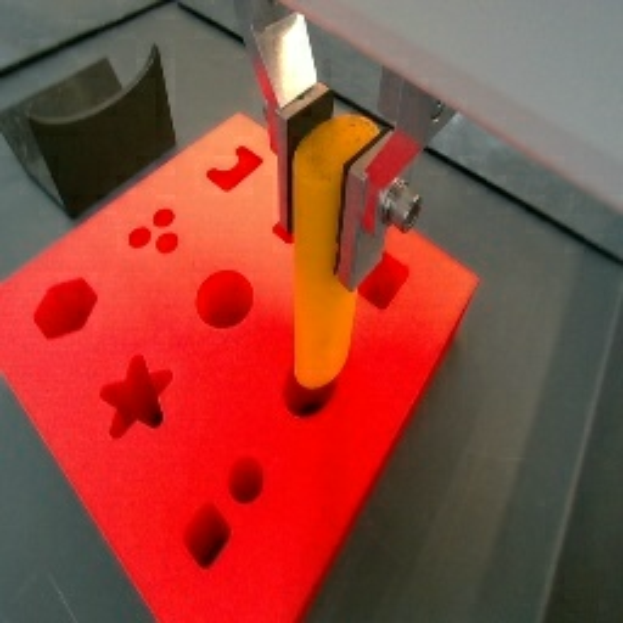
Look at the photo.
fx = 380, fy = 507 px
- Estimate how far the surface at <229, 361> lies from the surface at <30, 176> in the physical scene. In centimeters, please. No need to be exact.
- About 29 centimeters, straight-line.
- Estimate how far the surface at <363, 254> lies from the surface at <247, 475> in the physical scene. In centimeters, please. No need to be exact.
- About 12 centimeters, straight-line.
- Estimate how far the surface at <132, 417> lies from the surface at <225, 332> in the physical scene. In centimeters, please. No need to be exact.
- About 7 centimeters, straight-line.
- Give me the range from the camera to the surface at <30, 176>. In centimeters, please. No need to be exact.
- Estimated at 36 centimeters.
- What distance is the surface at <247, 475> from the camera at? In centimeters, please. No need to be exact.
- It's about 20 centimeters away.
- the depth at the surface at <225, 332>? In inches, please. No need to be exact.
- Roughly 9 inches.
